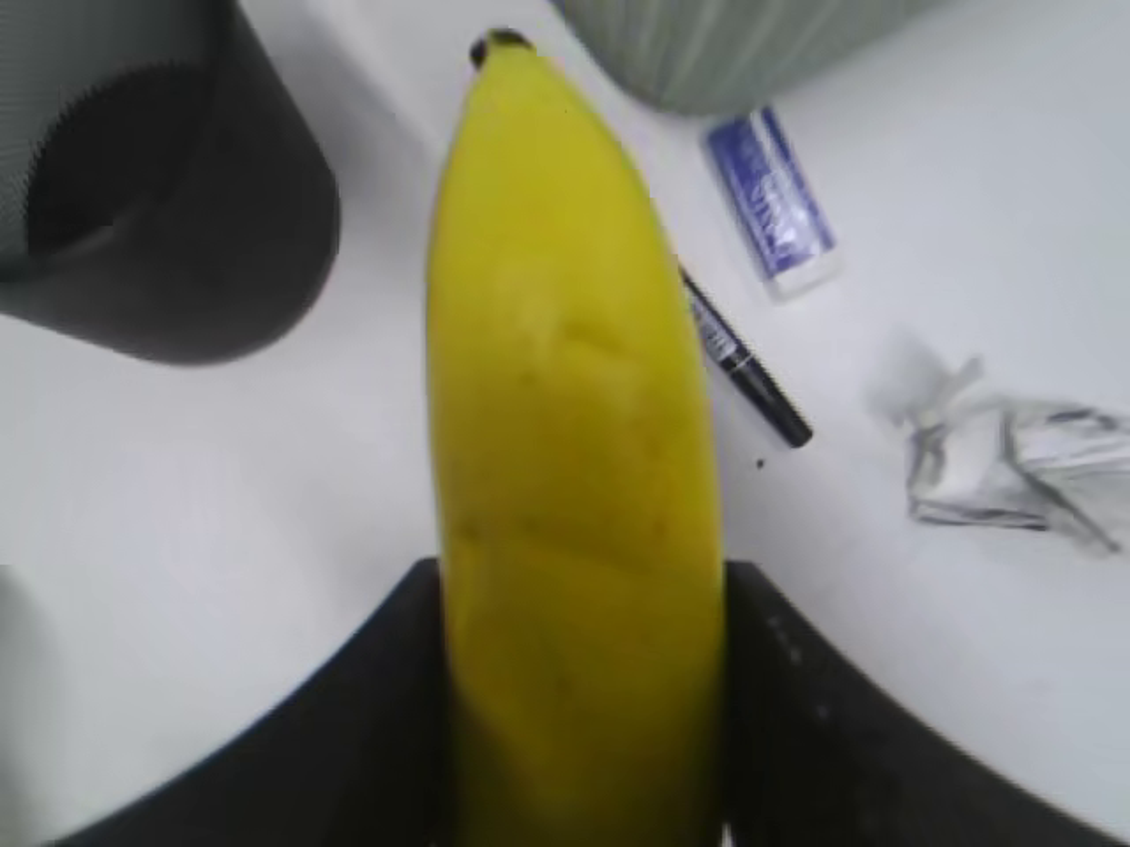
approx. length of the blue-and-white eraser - 4.9 cm
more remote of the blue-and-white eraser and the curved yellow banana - The blue-and-white eraser
